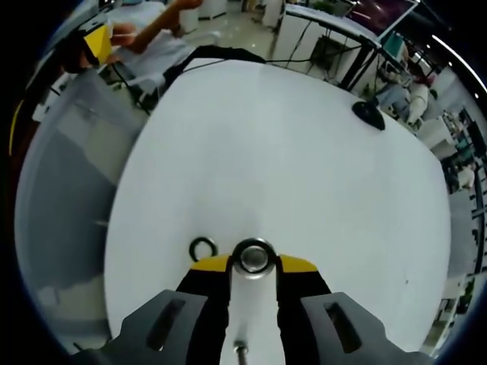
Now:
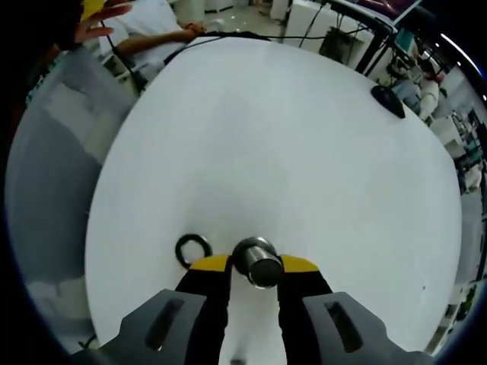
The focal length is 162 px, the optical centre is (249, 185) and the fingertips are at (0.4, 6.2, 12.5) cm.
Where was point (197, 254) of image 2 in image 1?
[206, 252]
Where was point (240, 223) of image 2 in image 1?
[242, 228]
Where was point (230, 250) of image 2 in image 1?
[231, 250]
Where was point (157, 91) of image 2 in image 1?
[164, 115]
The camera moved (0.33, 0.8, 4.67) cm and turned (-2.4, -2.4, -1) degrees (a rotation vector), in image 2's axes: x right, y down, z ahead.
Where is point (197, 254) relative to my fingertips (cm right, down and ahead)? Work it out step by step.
Same point in image 1: (206, 252)
Lens distortion: small
With the camera's turn undone = (206, 252) rotated by (2.4, 2.4, 1) degrees = (213, 243)
Disparity in x = 213 - 197 = 16 px
Pixels from centre = 213 - 249 = -36 px
Depth = (focal length * move right - pixels from centre * move ahead) / disparity = (162 * 0.33 - (-36) * 4.67) / 16 = (53.46 - (-168.12)) / 16 = 221.58 / 16 = 13.8 cm
Right of the camera ~ -4.9 cm
Down from the camera ~ 6.6 cm
Offset = (right, down, depth) - fingertips = (-4.9, 6.6, 13.8) - (0.4, 6.2, 12.5) = (-5.3, 0.4, 1.3) cm
Between the fingers? no
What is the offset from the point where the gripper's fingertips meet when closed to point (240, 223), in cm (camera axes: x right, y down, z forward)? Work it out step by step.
Same point in image 1: (242, 228)
Lens distortion: small
With the camera's turn undone = (242, 228) rotated by (2.4, 2.4, 1) degrees = (248, 221)
Disparity in x = 248 - 240 = 8 px, too small to triangulate
Depth by eye ~ 14.1 cm
Right of the camera = (x - centre x) * depth / focal length = (240 - 249) * 14.1 / 162 = -0.8 cm
Down from the camera = (y - centre y) * depth / focal length = (223 - 185) * 14.1 / 162 = 3.3 cm
Offset = (right, down, depth) - fingertips = (-0.8, 3.3, 14.1) - (0.4, 6.2, 12.5) = (-1.2, -2.9, 1.6) cm
Between the fingers? no
